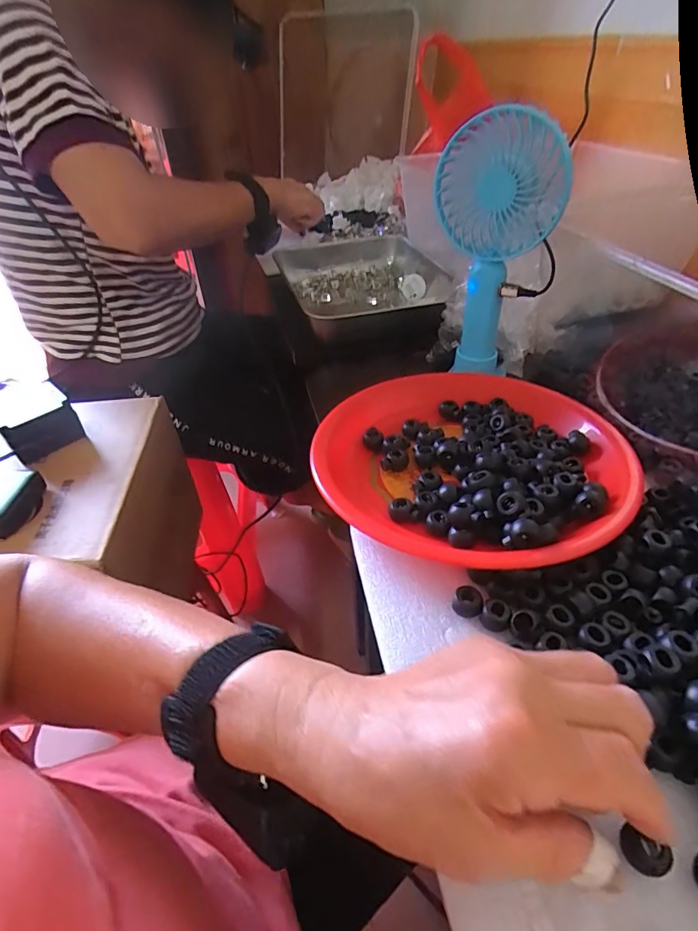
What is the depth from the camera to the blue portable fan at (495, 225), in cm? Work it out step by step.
Edges: (556, 123), (452, 370)
True size across the line of sight ≈ 22.2 cm
Apparent size = √((556 - 452)² + (370 - 123)²) = 268 px
Focal length ≈ 470 px
Depth = focal length · true size / apparent size = 470 · 22.2 / 268 = 38.9 cm
